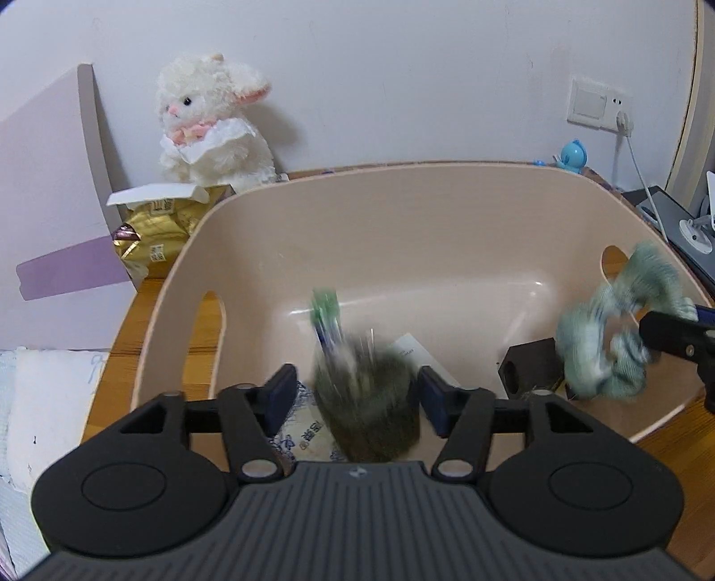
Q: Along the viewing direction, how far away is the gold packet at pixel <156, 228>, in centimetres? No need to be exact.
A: about 31 cm
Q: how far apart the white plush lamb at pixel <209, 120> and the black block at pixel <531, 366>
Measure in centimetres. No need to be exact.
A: about 41 cm
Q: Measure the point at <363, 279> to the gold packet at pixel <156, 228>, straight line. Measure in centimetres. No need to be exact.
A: about 23 cm
